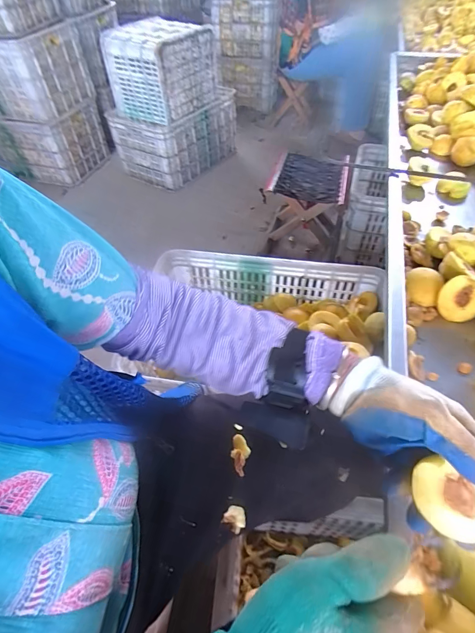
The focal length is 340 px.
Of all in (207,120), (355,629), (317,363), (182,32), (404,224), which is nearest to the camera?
(355,629)

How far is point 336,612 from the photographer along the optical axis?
0.18m

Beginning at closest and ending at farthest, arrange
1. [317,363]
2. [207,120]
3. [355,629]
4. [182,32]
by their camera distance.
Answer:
[355,629]
[317,363]
[182,32]
[207,120]

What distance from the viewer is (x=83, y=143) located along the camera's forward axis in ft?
5.18

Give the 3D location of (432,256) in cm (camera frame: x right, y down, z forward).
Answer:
(33.3, -10.2, 57.7)

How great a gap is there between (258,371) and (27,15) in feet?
5.24

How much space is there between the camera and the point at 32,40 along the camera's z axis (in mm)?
1207

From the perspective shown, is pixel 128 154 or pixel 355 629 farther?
pixel 128 154

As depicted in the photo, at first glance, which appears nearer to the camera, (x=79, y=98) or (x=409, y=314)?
(x=409, y=314)

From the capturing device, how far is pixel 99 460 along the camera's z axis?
241 mm

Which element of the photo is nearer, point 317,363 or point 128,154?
point 317,363

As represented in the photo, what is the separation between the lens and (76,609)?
208 mm

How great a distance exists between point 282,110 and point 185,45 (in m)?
0.97

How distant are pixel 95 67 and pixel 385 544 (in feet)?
6.46

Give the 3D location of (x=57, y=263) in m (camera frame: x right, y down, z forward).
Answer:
(-0.124, -0.036, 0.233)

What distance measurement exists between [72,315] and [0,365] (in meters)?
0.07

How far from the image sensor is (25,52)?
1204 millimetres

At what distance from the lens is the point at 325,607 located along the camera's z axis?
0.18m

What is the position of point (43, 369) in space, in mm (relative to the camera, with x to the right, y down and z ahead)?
(-122, 33, 213)

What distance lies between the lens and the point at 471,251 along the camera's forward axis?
0.55 meters

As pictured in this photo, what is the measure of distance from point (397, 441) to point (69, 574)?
0.25 meters

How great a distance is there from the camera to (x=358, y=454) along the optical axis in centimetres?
37.5

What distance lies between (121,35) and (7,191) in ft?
4.63
